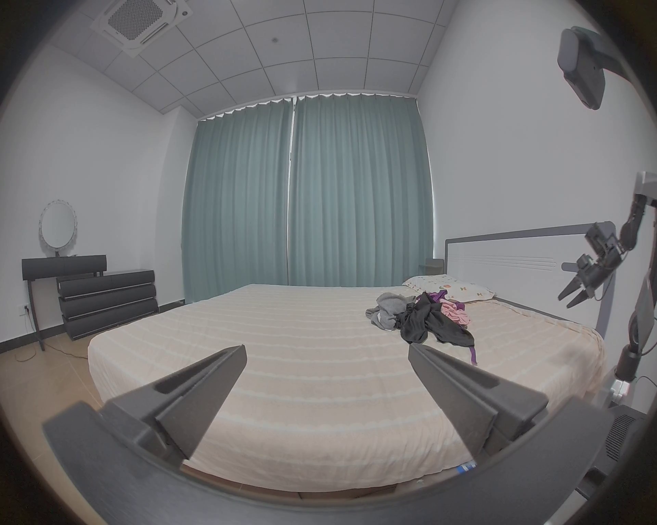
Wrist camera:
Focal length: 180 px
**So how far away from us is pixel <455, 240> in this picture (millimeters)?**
1382 mm.

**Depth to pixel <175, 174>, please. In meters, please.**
1.826 m.

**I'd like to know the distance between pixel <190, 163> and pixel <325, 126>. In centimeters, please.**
204.3 cm.

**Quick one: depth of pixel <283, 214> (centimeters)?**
196.9 cm.

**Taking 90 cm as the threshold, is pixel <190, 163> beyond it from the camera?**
Yes.

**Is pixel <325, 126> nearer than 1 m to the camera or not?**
No.

